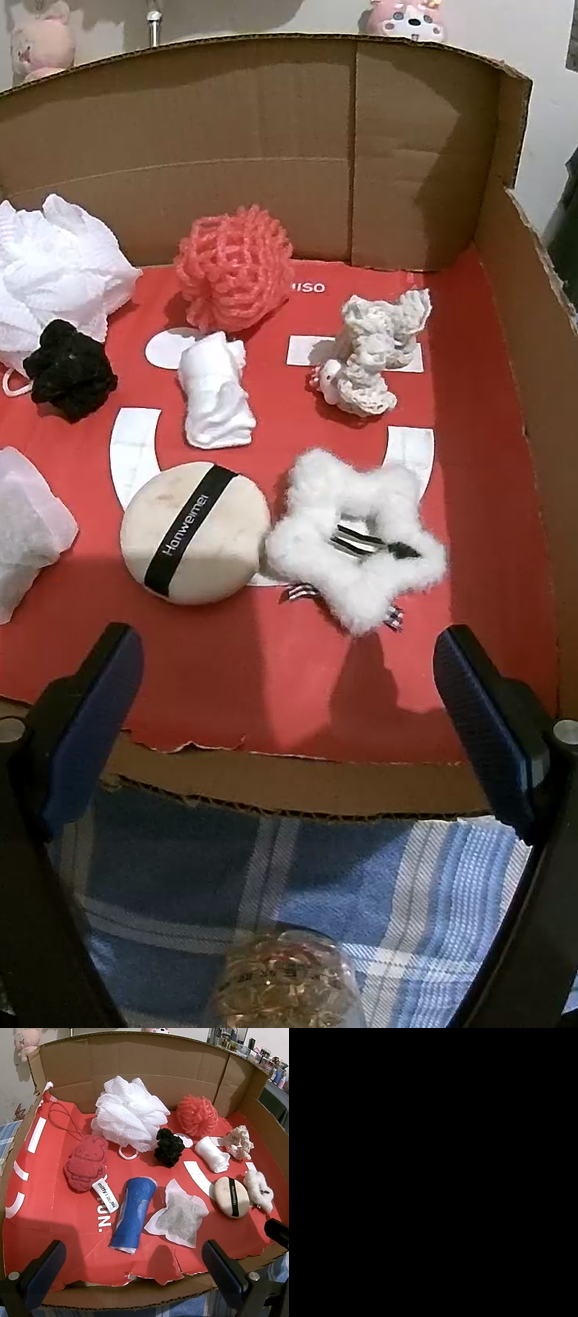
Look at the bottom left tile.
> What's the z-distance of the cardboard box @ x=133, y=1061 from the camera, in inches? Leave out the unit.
7.8
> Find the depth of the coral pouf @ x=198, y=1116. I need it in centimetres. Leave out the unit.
20.8
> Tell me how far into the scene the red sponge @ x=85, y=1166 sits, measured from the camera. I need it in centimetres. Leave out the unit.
15.8
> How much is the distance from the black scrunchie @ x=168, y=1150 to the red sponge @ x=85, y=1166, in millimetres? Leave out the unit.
90
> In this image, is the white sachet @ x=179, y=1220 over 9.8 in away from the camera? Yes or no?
no
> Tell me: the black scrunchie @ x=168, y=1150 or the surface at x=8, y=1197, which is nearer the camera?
surface at x=8, y=1197
